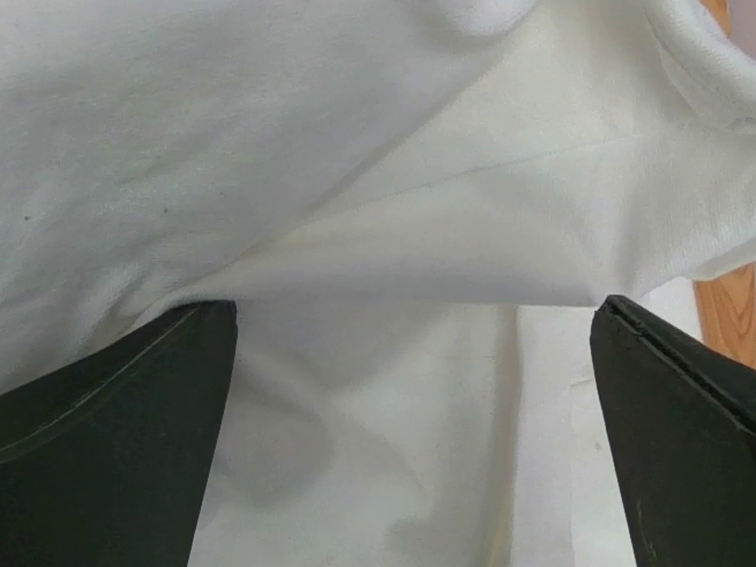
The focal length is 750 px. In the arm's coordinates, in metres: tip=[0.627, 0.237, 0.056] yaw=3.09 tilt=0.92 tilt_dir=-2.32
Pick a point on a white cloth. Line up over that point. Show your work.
White cloth: at (118, 72)
Where the gripper would land: (401, 307)
Offset right in the picture ≈ -0.052 m
Offset up in the picture ≈ 0.048 m
Picture right, in the arm's axes = (cos(yaw), sin(yaw)) = (cos(3.09), sin(3.09)) = (-0.999, 0.052)
Picture up, in the arm's axes = (-sin(yaw), cos(yaw)) = (-0.052, -0.999)
Move = offset right * picture right + offset up * picture up = -0.052 * (-0.999, 0.052) + 0.048 * (-0.052, -0.999) = (0.049, -0.051) m
New position = tip + move = (0.627, 0.237) + (0.049, -0.051) = (0.676, 0.186) m
Distance to move = sqrt(0.049^2 + (-0.051)^2) = 0.071 m
Lined up already (within 0.02 m)? 0.071 >= 0.02, so no
